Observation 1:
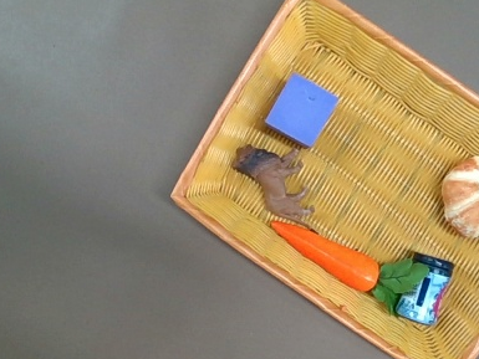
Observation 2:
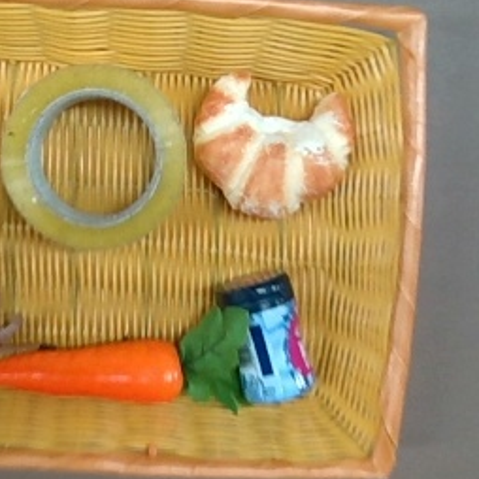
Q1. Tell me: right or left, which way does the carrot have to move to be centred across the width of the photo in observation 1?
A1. left

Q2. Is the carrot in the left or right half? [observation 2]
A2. left

